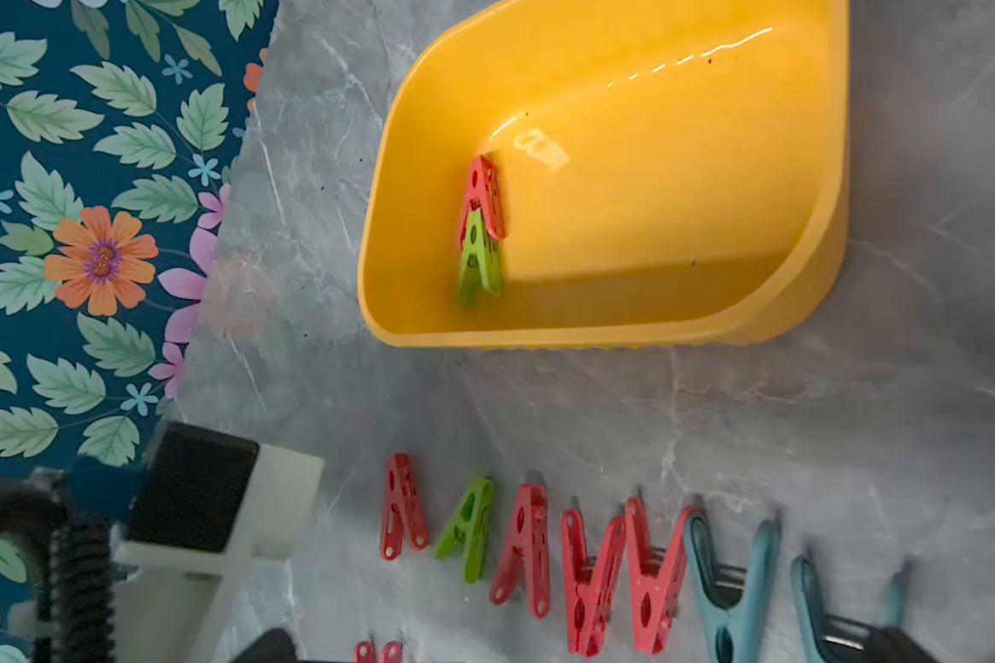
Operator: To land on the red clothespin at x=525, y=554, should the green clothespin at x=480, y=255 move up or down on screen?
Robot: down
Operator: is the red clothespin at x=525, y=554 on the right or left of the robot hand in this shot?
Robot: left
Operator: Looking across the image horizontally, which side of the green clothespin at x=480, y=255 are the gripper fingers on?
Robot: right
Operator: Moving forward 10cm, would the gripper's fingertips go farther than the green clothespin at x=480, y=255? Answer yes or no.
Robot: No
